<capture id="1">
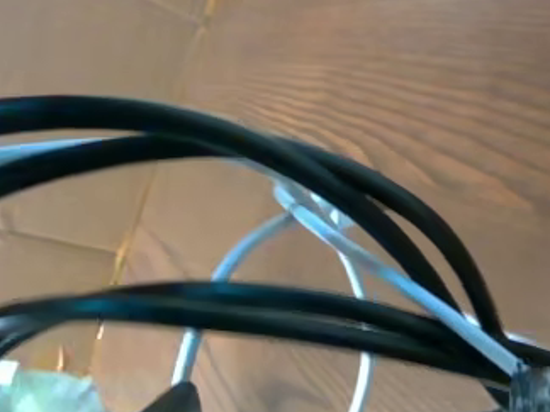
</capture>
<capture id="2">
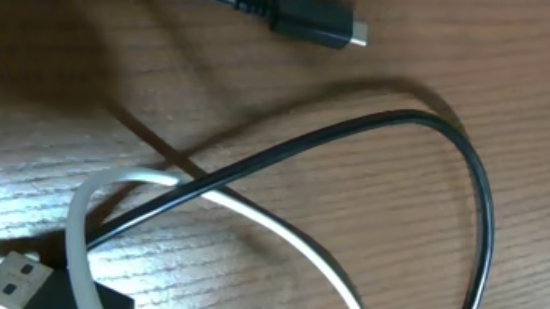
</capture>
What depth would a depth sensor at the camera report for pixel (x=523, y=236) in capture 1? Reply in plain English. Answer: Pixel (x=523, y=236) in capture 1 sits 30.3 cm from the camera.
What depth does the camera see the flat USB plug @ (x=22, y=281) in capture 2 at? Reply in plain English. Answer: The camera is separated from the flat USB plug @ (x=22, y=281) in capture 2 by 12.4 cm.
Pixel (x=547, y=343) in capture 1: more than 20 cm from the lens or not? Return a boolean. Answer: True
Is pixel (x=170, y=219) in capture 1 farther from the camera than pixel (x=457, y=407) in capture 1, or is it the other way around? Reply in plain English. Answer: In terms of distance to the camera, between pixel (x=170, y=219) in capture 1 and pixel (x=457, y=407) in capture 1 the larger belongs to pixel (x=170, y=219) in capture 1.
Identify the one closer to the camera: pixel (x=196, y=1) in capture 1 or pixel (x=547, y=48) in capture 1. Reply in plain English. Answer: Measured from the camera, the closer of pixel (x=196, y=1) in capture 1 and pixel (x=547, y=48) in capture 1 is pixel (x=547, y=48) in capture 1.
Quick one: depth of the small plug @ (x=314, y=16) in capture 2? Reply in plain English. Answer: The range from the camera to the small plug @ (x=314, y=16) in capture 2 is 13.2 cm.
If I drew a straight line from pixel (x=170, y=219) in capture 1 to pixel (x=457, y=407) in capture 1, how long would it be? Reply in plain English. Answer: The direct distance between pixel (x=170, y=219) in capture 1 and pixel (x=457, y=407) in capture 1 works out to 54.3 cm.
